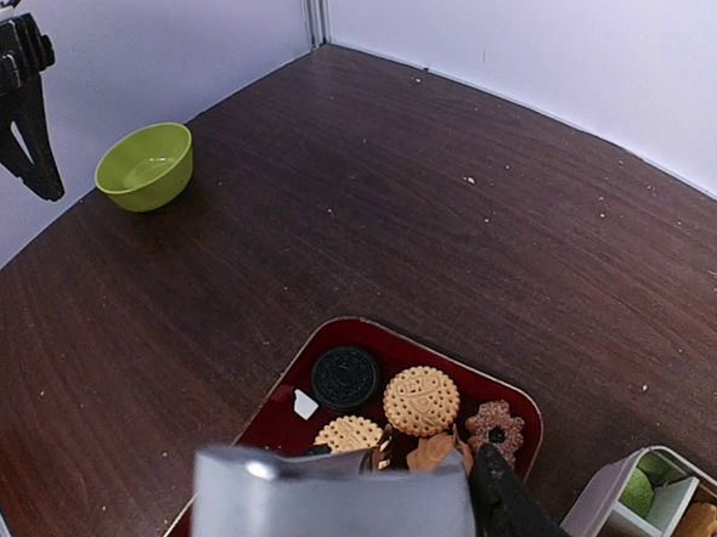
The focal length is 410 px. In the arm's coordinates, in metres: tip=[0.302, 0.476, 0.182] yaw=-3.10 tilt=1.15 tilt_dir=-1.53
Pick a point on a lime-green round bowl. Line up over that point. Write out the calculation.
Lime-green round bowl: pixel (146, 169)
Where the gripper would land: (406, 513)
Gap right in the image: about -0.282 m
Gap up in the image: about 0.312 m
Image right, in the arm's axes = (cos(yaw), sin(yaw)) = (cos(-3.10), sin(-3.10)) = (-0.999, -0.042)
Image up, in the arm's axes = (-sin(yaw), cos(yaw)) = (0.042, -0.999)
Move = gap right * image right + gap up * image up = -0.282 * (-0.999, -0.042) + 0.312 * (0.042, -0.999) = (0.295, -0.300) m
Goal = tip + move = (0.302, 0.476) + (0.295, -0.300) = (0.597, 0.176) m
Length of the move = sqrt(0.295^2 + (-0.300)^2) = 0.421 m
Already lined up (within 0.02 m)? 0.421 >= 0.02, so no
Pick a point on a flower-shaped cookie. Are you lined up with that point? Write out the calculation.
Flower-shaped cookie: pixel (494, 427)
Where the gripper would land: (406, 513)
Gap right in the image: about 0.057 m
Gap up in the image: about 0.052 m
Image right, in the arm's axes = (cos(yaw), sin(yaw)) = (cos(-3.10), sin(-3.10)) = (-0.999, -0.042)
Image up, in the arm's axes = (-sin(yaw), cos(yaw)) = (0.042, -0.999)
Move = gap right * image right + gap up * image up = 0.057 * (-0.999, -0.042) + 0.052 * (0.042, -0.999) = (-0.055, -0.054) m
Goal = tip + move = (0.302, 0.476) + (-0.055, -0.054) = (0.247, 0.422) m
Length of the move = sqrt((-0.055)^2 + (-0.054)^2) = 0.077 m
Lined up (within 0.02 m)? 0.077 >= 0.02, so no
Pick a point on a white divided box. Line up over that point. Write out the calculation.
White divided box: pixel (597, 513)
Where the gripper would land: (406, 513)
Gap right in the image: about 0.104 m
Gap up in the image: about -0.016 m
Image right, in the arm's axes = (cos(yaw), sin(yaw)) = (cos(-3.10), sin(-3.10)) = (-0.999, -0.042)
Image up, in the arm's axes = (-sin(yaw), cos(yaw)) = (0.042, -0.999)
Move = gap right * image right + gap up * image up = 0.104 * (-0.999, -0.042) + (-0.016) * (0.042, -0.999) = (-0.105, 0.012) m
Goal = tip + move = (0.302, 0.476) + (-0.105, 0.012) = (0.197, 0.488) m
Length of the move = sqrt((-0.105)^2 + 0.012^2) = 0.106 m
Already lined up (within 0.02 m)? 0.106 >= 0.02, so no
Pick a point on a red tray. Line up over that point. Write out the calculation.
Red tray: pixel (278, 430)
Where the gripper would land: (406, 513)
Gap right in the image: about -0.082 m
Gap up in the image: about 0.051 m
Image right, in the arm's axes = (cos(yaw), sin(yaw)) = (cos(-3.10), sin(-3.10)) = (-0.999, -0.042)
Image up, in the arm's axes = (-sin(yaw), cos(yaw)) = (0.042, -0.999)
Move = gap right * image right + gap up * image up = -0.082 * (-0.999, -0.042) + 0.051 * (0.042, -0.999) = (0.084, -0.048) m
Goal = tip + move = (0.302, 0.476) + (0.084, -0.048) = (0.386, 0.428) m
Length of the move = sqrt(0.084^2 + (-0.048)^2) = 0.097 m
Already lined up (within 0.02 m)? 0.097 >= 0.02, so no
